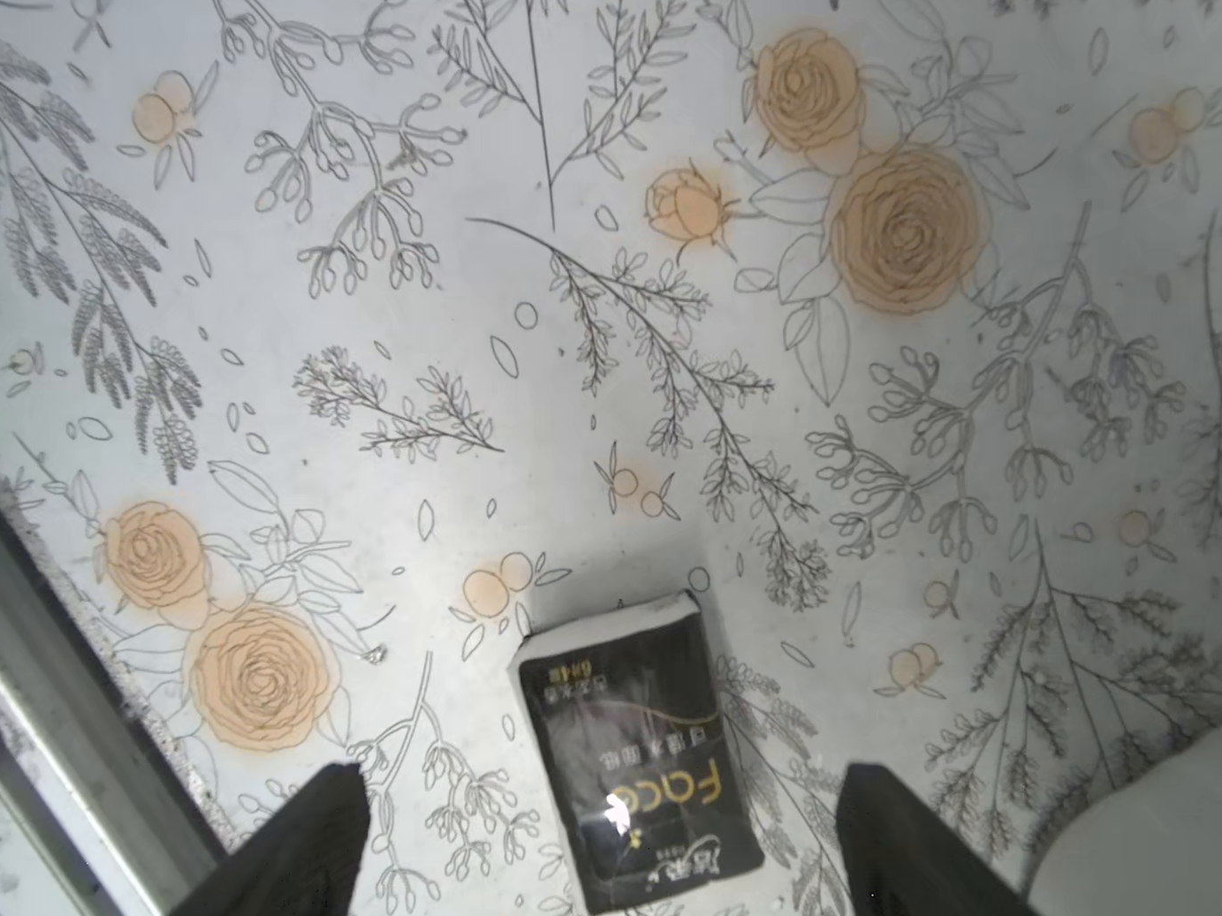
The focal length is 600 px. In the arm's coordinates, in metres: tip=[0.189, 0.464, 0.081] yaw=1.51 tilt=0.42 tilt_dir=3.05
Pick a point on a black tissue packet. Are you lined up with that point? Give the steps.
Black tissue packet: pixel (639, 756)
Spot straight below the gripper: (602, 685)
Offset right in the picture ≈ 0.008 m
Offset up in the picture ≈ -0.016 m
Picture right, in the arm's axes = (cos(yaw), sin(yaw)) = (cos(1.51), sin(1.51)) = (0.061, 0.998)
Picture up, in the arm's axes = (-sin(yaw), cos(yaw)) = (-0.998, 0.061)
Move = offset right * picture right + offset up * picture up = 0.008 * (0.061, 0.998) + (-0.016) * (-0.998, 0.061) = (0.016, 0.007) m
Target = tip + move = (0.189, 0.464) + (0.016, 0.007) = (0.205, 0.471) m
Distance to move = sqrt(0.016^2 + 0.007^2) = 0.017 m
Lined up (within 0.02 m)? 0.017 < 0.02, so yes
